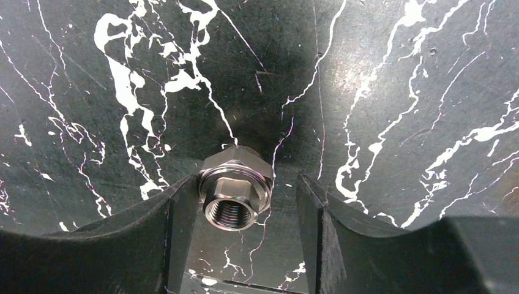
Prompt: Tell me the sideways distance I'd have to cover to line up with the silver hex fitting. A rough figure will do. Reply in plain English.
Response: My estimate is 4 mm left.

